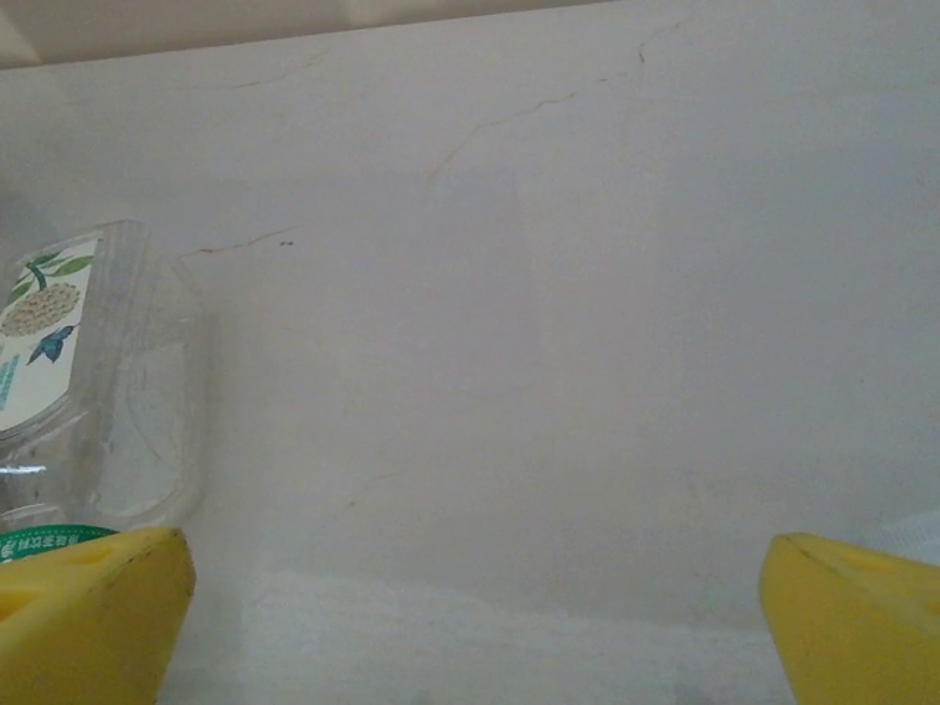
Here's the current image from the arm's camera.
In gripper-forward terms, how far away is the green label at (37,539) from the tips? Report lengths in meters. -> 0.035 meters
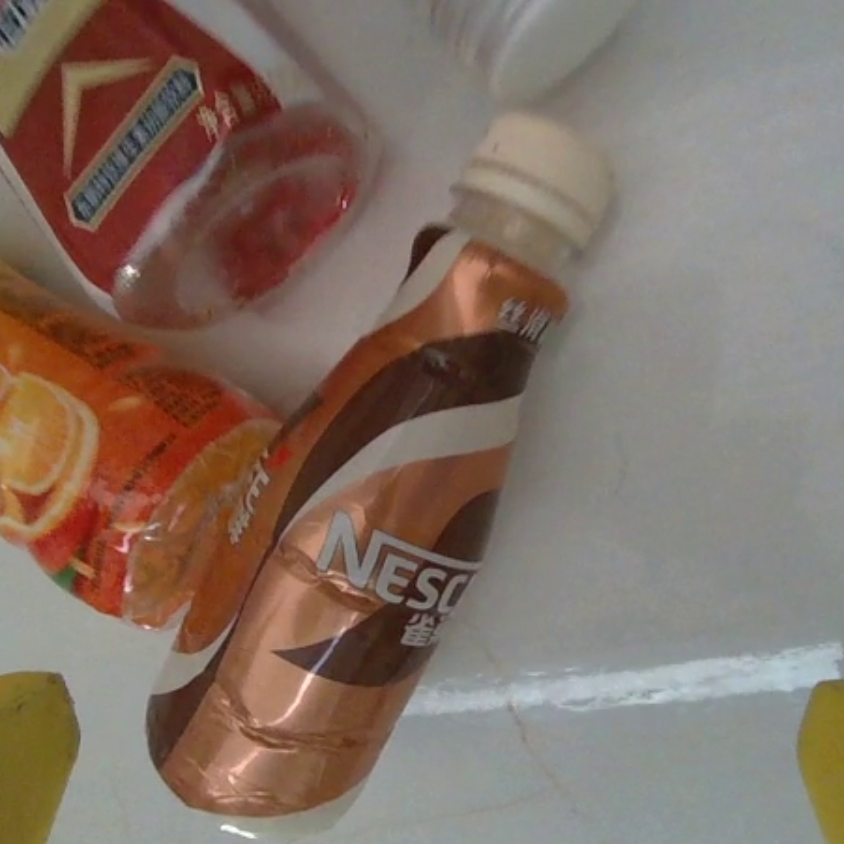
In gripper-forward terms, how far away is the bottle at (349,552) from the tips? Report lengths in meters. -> 0.053 meters
